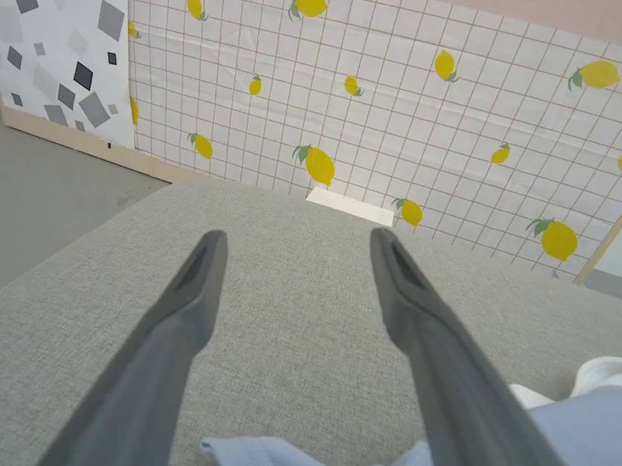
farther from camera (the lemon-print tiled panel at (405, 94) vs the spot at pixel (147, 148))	the spot at pixel (147, 148)
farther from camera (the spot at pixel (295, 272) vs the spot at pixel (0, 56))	the spot at pixel (0, 56)
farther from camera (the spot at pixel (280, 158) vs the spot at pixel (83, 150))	the spot at pixel (83, 150)
